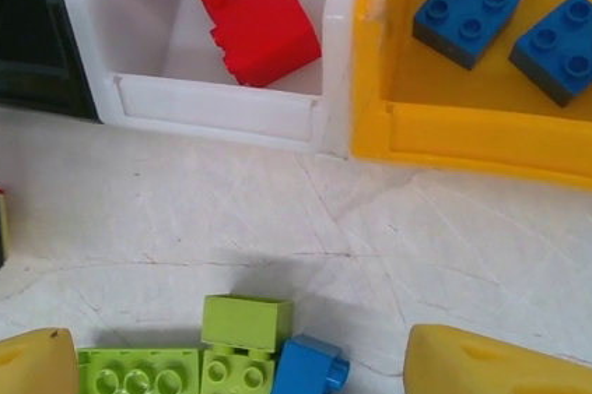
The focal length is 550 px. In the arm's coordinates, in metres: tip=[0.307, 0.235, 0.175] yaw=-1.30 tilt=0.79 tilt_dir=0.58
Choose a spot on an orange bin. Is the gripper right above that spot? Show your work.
Orange bin: at (489, 140)
Going straight down, the gripper lands at: (347, 326)
Gap right in the picture ≈ 0.061 m
Gap up in the picture ≈ 0.065 m
Picture right, in the arm's axes = (cos(yaw), sin(yaw)) = (cos(-1.30), sin(-1.30)) = (0.267, -0.964)
Picture up, in the arm's axes = (-sin(yaw), cos(yaw)) = (0.964, 0.267)
Move = gap right * picture right + gap up * picture up = 0.061 * (0.267, -0.964) + 0.065 * (0.964, 0.267) = (0.079, -0.041) m
New position = tip + move = (0.307, 0.235) + (0.079, -0.041) = (0.386, 0.194) m
Length of the move = sqrt(0.079^2 + (-0.041)^2) = 0.089 m
Lined up (within 0.02 m)? 0.089 >= 0.02, so no
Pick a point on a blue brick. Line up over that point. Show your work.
Blue brick: at (304, 384)
Going straight down, the gripper lands at: (347, 326)
Gap right in the picture ≈ -0.014 m
Gap up in the picture ≈ -0.021 m
Picture right, in the arm's axes = (cos(yaw), sin(yaw)) = (cos(-1.30), sin(-1.30)) = (0.267, -0.964)
Picture up, in the arm's axes = (-sin(yaw), cos(yaw)) = (0.964, 0.267)
Move = gap right * picture right + gap up * picture up = -0.014 * (0.267, -0.964) + (-0.021) * (0.964, 0.267) = (-0.024, 0.008) m
New position = tip + move = (0.307, 0.235) + (-0.024, 0.008) = (0.283, 0.243) m
Length of the move = sqrt((-0.024)^2 + 0.008^2) = 0.025 m
Lined up before the move (within 0.02 m)? 0.025 >= 0.02, so no
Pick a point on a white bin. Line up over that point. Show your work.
White bin: at (209, 98)
Going straight down, the gripper lands at: (347, 326)
Gap right in the picture ≈ -0.047 m
Gap up in the picture ≈ 0.095 m
Picture right, in the arm's axes = (cos(yaw), sin(yaw)) = (cos(-1.30), sin(-1.30)) = (0.267, -0.964)
Picture up, in the arm's axes = (-sin(yaw), cos(yaw)) = (0.964, 0.267)
Move = gap right * picture right + gap up * picture up = -0.047 * (0.267, -0.964) + 0.095 * (0.964, 0.267) = (0.079, 0.071) m
New position = tip + move = (0.307, 0.235) + (0.079, 0.071) = (0.386, 0.306) m
Length of the move = sqrt(0.079^2 + 0.071^2) = 0.106 m
Lined up before the move (within 0.02 m)? 0.106 >= 0.02, so no
